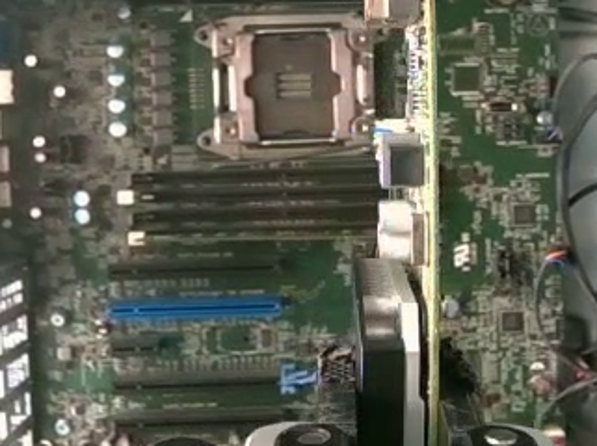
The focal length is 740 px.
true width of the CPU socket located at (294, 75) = 8 cm
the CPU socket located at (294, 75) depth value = 39 cm
